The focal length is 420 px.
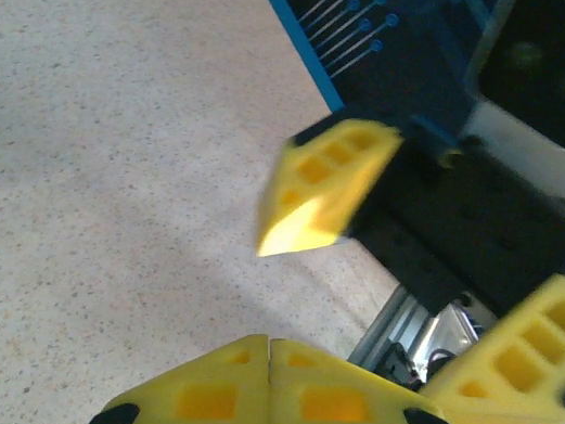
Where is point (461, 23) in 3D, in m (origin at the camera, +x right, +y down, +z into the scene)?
(0.251, -0.265, 0.594)

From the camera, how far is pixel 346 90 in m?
0.722

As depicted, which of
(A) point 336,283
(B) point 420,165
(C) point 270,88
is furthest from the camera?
(C) point 270,88

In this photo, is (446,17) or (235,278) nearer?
(235,278)

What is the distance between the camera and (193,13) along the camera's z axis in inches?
20.78

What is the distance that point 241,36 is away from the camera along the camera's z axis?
582 millimetres

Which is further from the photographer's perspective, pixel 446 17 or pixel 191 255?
pixel 446 17

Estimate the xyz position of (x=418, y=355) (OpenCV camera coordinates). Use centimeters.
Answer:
(19.3, 20.4, 61.2)

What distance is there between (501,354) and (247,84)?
49.9 cm

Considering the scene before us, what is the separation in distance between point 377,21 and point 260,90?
0.770 feet

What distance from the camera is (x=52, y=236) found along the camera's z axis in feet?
1.054

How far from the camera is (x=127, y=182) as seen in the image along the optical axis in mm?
383

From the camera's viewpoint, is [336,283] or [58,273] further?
[336,283]

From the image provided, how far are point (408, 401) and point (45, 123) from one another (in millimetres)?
373

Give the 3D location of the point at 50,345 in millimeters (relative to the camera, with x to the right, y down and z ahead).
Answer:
(-167, 96, 296)

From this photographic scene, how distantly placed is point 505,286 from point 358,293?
415 mm

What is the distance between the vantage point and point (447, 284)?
0.579 feet

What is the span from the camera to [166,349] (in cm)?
35.6

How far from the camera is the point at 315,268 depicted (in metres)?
0.524

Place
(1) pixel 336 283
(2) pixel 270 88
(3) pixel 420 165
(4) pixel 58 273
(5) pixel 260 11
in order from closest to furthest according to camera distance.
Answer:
(3) pixel 420 165 < (4) pixel 58 273 < (1) pixel 336 283 < (2) pixel 270 88 < (5) pixel 260 11

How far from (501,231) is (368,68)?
0.585m

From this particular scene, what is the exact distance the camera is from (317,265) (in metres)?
0.528

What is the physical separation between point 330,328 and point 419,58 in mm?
421
